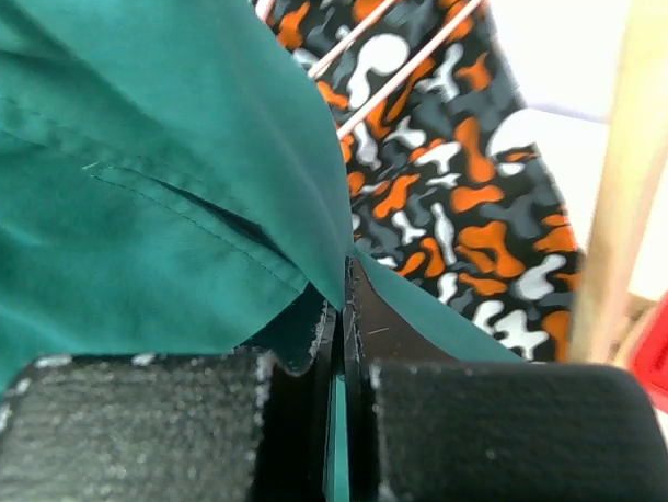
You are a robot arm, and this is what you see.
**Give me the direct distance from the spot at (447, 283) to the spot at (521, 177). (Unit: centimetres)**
About 12.3cm, straight-line.

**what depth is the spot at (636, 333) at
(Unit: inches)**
Approximately 15.8in.

